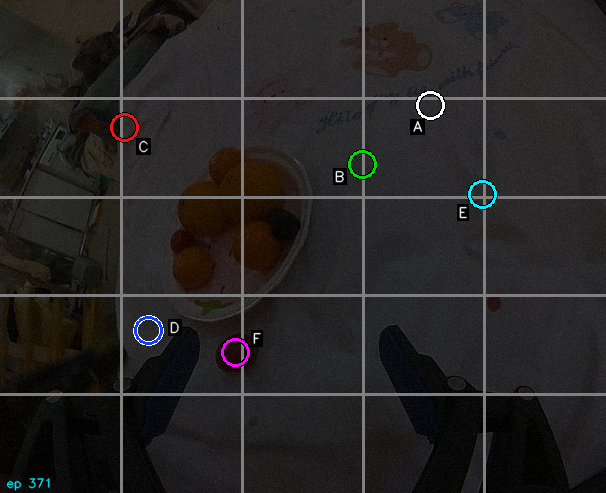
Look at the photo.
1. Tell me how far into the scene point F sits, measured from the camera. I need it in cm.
21.0
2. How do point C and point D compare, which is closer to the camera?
point D
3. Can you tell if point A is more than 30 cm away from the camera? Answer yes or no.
No
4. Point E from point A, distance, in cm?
10.7
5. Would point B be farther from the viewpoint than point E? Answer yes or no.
Yes
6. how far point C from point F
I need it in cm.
52.6
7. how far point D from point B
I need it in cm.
30.3
